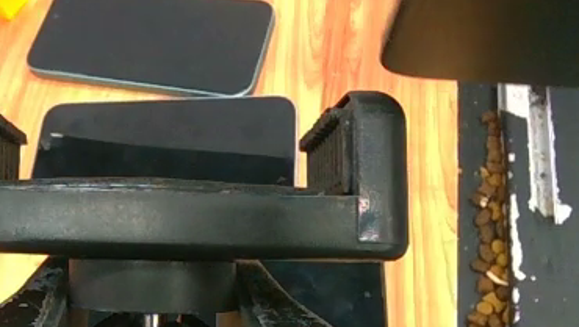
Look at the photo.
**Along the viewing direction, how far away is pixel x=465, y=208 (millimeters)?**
350 millimeters.

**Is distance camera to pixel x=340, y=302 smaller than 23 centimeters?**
No.

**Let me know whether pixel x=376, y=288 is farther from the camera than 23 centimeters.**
Yes.

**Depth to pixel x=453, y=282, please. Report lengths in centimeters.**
32.4 centimeters.

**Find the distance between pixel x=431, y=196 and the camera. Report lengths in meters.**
0.347 meters.

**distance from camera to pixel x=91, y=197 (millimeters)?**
90 millimeters.

